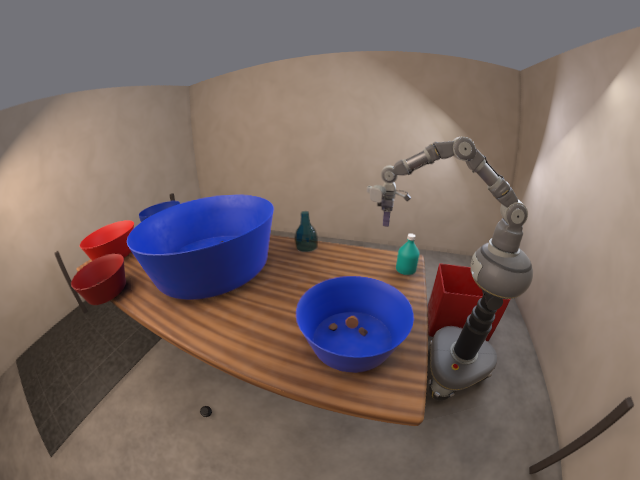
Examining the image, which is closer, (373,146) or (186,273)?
(186,273)

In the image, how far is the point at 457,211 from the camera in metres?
2.593

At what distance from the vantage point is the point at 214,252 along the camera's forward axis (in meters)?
0.801

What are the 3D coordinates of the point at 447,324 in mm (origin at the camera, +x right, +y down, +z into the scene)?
(958, 635, 1577)

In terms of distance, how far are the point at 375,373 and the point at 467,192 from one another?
2.599 metres

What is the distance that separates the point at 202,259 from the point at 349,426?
47.15 inches

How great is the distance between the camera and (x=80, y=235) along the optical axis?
6.024 ft

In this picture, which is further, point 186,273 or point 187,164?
point 187,164

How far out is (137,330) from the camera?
1665mm

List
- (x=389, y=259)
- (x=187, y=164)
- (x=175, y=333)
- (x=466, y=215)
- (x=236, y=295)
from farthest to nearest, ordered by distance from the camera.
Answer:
(x=187, y=164) > (x=466, y=215) > (x=389, y=259) > (x=236, y=295) > (x=175, y=333)

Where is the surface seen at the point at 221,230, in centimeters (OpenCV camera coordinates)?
(-61.3, -5.9, 142.8)

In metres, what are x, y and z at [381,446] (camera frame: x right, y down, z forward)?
(0.337, 1.131, 0.962)

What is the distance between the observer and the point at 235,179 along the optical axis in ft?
11.241

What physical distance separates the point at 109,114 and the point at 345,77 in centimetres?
291.3

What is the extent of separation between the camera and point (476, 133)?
2135 millimetres

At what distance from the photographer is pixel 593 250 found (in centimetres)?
83.9

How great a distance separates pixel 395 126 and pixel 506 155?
1.369 metres

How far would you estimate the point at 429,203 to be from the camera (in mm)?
2679

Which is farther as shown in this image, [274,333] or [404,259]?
[404,259]

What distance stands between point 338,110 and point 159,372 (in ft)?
10.205

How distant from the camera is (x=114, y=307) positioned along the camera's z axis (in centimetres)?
188.6

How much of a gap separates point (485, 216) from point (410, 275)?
86.69 inches

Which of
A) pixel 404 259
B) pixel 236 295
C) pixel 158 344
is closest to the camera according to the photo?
pixel 236 295
